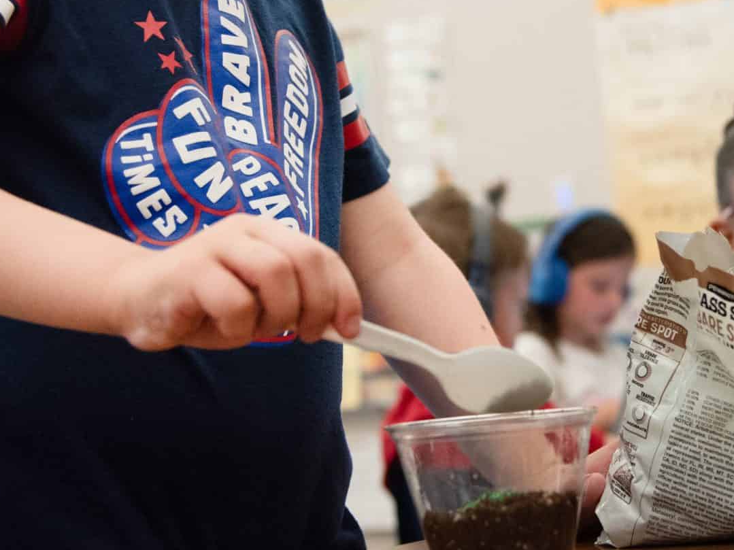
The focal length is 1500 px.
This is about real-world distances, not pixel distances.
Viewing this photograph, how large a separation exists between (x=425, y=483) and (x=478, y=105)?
3257 mm

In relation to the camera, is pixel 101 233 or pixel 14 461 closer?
pixel 101 233

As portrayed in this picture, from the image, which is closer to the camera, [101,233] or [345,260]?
[101,233]

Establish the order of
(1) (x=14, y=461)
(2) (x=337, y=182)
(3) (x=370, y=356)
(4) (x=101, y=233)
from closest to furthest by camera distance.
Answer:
(4) (x=101, y=233) < (1) (x=14, y=461) < (2) (x=337, y=182) < (3) (x=370, y=356)

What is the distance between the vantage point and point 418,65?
13.0ft

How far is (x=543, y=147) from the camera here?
384 centimetres

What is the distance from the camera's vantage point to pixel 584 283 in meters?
3.39

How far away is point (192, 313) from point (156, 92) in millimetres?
290

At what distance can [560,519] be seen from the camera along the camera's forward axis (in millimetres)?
680

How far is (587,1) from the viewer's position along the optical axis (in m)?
3.77

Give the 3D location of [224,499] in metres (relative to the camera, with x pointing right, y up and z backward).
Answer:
(-0.08, -0.13, -0.86)

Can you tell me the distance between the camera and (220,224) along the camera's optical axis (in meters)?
0.60

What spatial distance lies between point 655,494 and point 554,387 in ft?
0.34

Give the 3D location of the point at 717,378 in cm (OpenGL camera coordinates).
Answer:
(18, -5, -77)

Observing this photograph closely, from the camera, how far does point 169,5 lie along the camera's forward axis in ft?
2.94

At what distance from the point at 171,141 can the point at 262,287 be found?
0.28 meters

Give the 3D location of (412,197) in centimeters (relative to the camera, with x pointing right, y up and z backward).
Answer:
(12, 21, -397)

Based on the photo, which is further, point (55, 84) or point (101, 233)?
point (55, 84)

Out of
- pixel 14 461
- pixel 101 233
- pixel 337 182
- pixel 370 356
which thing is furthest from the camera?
pixel 370 356

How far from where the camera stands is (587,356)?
337 centimetres

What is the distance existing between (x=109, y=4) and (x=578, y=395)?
251 cm

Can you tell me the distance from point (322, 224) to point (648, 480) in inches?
11.4

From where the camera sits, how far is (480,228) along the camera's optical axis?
9.28 feet
